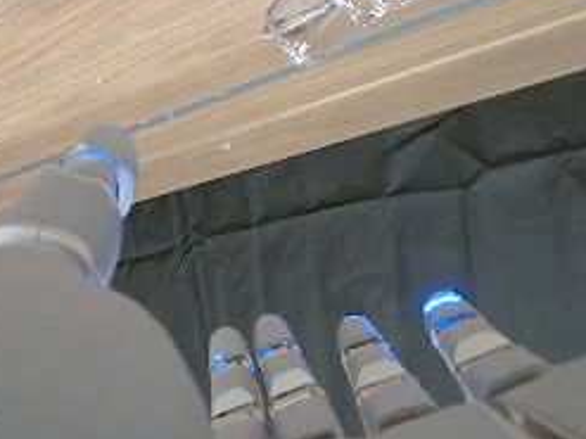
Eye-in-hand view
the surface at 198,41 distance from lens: 14.4 in
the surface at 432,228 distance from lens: 30.4 in
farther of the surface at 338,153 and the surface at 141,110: the surface at 338,153
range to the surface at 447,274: 30.2 in
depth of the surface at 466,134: 29.9 in
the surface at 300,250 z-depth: 31.9 in
